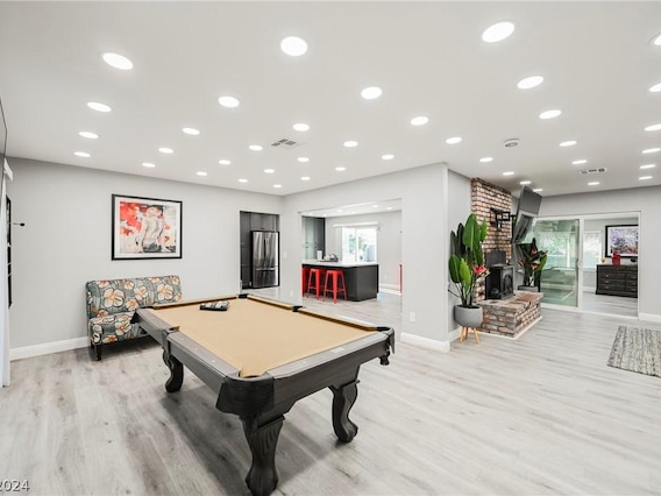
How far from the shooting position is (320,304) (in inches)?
292

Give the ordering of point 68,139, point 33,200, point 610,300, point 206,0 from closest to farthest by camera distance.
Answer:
point 206,0, point 68,139, point 33,200, point 610,300

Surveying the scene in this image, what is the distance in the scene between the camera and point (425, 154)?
3.69 meters

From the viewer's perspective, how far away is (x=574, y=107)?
95.9 inches

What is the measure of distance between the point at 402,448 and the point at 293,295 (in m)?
4.77

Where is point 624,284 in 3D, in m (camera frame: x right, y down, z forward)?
(7.78, 0.97, 8.04)

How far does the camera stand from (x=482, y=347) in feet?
14.0

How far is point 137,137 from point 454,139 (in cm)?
328

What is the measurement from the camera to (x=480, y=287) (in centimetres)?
504

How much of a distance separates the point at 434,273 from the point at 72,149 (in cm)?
471

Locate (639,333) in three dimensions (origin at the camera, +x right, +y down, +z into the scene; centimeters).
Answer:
(498, 138, 490)

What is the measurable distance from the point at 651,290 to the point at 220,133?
7.91 metres

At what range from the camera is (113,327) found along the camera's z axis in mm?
3824

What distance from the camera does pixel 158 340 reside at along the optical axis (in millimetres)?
2364

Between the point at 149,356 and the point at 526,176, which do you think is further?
the point at 526,176

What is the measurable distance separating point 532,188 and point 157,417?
6.84 meters

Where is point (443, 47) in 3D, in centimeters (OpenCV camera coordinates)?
(63, -111, 168)

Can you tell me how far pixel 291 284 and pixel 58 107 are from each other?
4.90 metres

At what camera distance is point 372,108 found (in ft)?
8.04

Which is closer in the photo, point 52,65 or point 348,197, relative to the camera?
point 52,65

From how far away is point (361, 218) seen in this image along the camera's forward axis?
1050 centimetres

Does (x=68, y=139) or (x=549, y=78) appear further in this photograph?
(x=68, y=139)

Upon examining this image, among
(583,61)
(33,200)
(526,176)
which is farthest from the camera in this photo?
(526,176)
